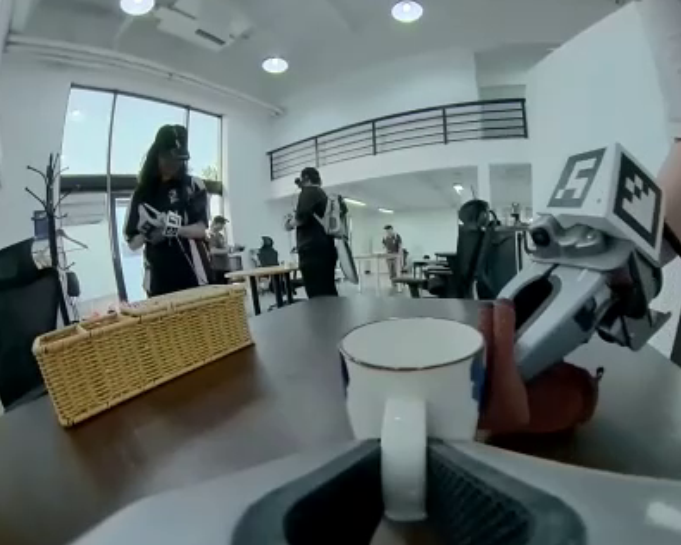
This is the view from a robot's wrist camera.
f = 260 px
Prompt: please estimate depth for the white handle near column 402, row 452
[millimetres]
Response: Approx. 83 mm

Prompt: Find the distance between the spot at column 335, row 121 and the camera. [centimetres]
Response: Approx. 557.0 cm

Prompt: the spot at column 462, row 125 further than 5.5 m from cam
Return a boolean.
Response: False

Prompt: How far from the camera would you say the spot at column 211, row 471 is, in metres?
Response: Approx. 0.154 m

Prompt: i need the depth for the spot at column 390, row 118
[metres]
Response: Approx. 4.854 m

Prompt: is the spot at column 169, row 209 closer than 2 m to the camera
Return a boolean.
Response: True

